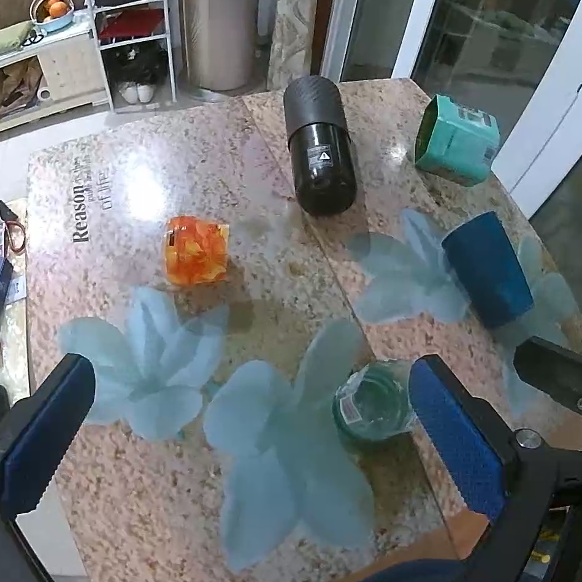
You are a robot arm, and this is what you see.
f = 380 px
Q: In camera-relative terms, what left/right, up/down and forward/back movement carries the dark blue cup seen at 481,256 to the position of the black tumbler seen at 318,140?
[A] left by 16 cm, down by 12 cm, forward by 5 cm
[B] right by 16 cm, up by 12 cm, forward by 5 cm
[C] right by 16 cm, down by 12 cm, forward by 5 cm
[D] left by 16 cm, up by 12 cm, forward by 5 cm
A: D
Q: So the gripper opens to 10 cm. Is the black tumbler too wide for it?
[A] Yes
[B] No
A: B
